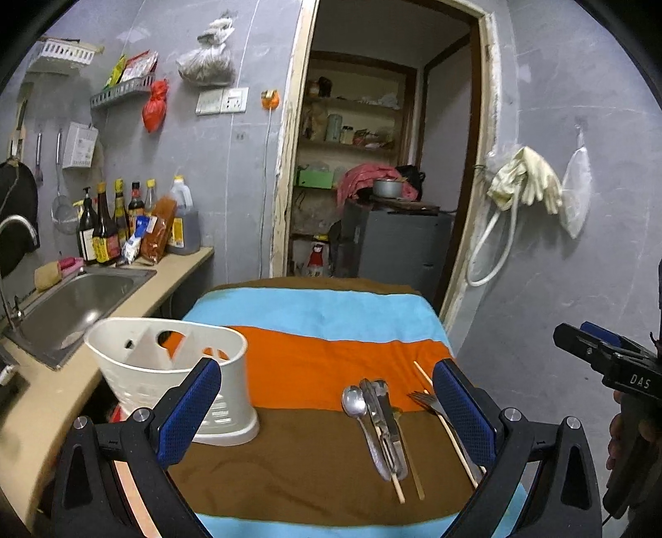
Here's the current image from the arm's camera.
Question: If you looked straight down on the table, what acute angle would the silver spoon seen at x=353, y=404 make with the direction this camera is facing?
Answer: 25 deg

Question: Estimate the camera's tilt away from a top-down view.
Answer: 68 deg

